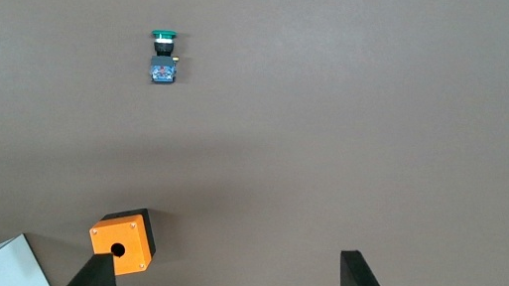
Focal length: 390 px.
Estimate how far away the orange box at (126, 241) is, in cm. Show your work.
Physical size ~ 8.8 cm
Opposite edges: (93, 248), (152, 237)
Apparent size = sqrt((152 - 93)**2 + (248 - 237)**2) = 60 px
Distance from the camera = focal length * physical size / apparent size = 390 * 8.8 / 60 = 57.2 cm
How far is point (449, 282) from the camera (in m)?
0.648
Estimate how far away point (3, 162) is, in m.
0.625
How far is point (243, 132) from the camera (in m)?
0.620
